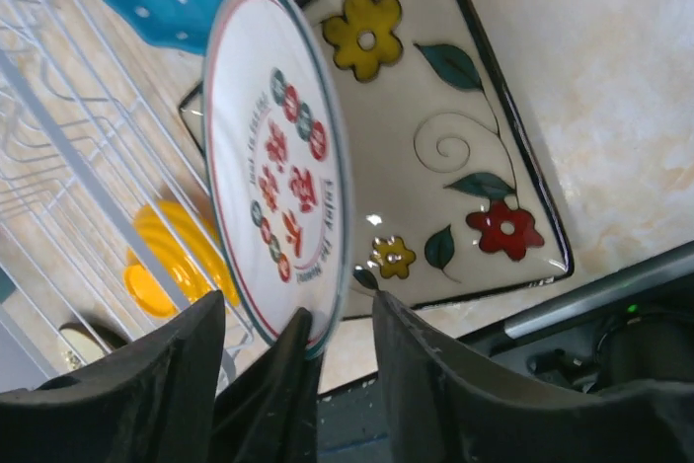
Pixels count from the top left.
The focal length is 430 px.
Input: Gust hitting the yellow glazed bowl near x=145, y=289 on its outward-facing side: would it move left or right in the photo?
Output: right
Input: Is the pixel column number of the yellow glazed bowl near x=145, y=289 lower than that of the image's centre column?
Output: yes
